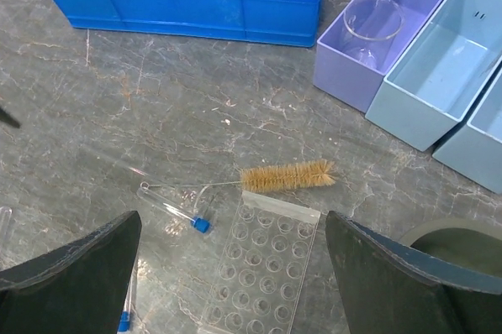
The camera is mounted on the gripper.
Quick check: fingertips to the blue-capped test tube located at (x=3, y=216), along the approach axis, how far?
The approach-axis offset between the TCP and the blue-capped test tube located at (x=3, y=216) is 0.124 meters.
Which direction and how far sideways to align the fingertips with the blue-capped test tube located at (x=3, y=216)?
The horizontal offset in the image from the tool tip to the blue-capped test tube located at (x=3, y=216) is 0.260 meters to the left.
